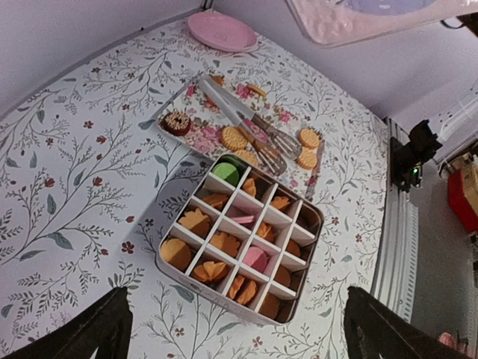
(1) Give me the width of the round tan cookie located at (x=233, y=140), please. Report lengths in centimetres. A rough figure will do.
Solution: About 5 cm, judging by the image.
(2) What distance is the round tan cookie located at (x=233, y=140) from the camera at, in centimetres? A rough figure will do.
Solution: It's 43 cm away.
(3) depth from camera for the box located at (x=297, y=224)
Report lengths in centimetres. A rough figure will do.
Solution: Close to 34 cm.
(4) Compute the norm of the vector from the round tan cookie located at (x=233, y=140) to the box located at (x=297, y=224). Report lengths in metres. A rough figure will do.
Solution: The distance is about 0.18 m.
